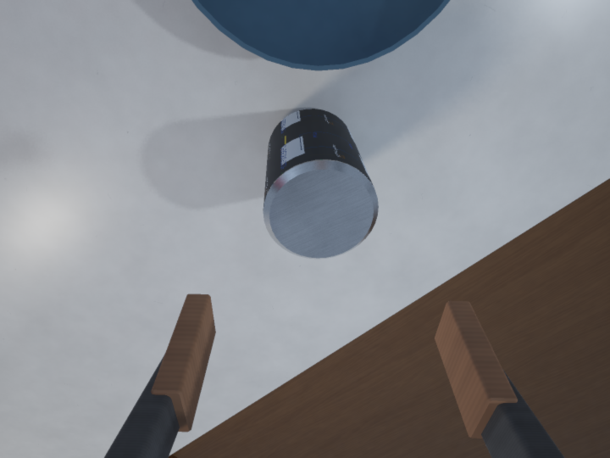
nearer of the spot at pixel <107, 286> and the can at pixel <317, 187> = can at pixel <317, 187>
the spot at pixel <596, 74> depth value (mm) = 306
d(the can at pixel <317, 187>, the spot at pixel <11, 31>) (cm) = 24.8
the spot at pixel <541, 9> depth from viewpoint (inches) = 10.9
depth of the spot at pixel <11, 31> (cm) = 26.8
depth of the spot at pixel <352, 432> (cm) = 198.1
